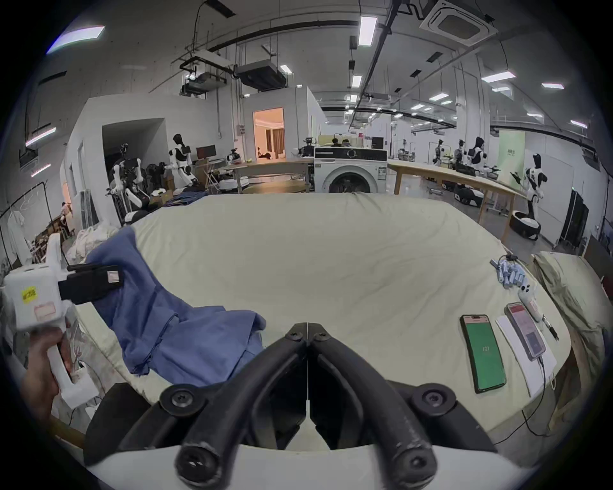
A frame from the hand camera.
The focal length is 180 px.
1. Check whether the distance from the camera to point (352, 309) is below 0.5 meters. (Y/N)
Y
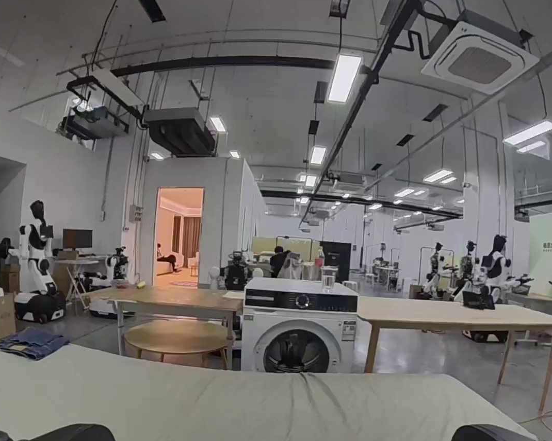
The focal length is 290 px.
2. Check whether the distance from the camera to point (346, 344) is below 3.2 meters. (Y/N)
Y
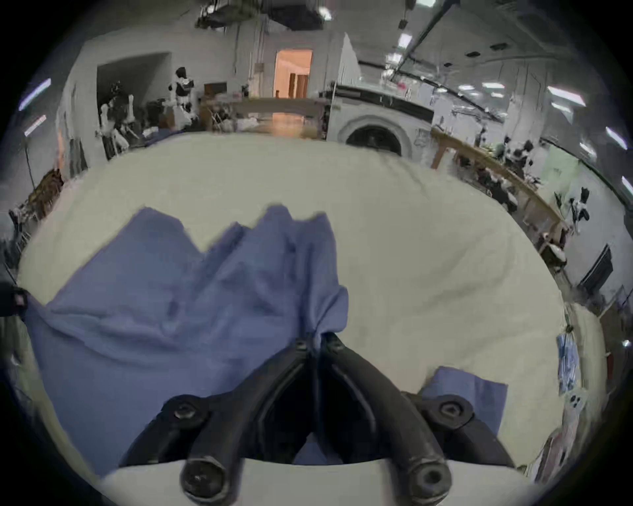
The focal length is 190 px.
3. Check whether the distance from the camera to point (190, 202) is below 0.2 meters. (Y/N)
N
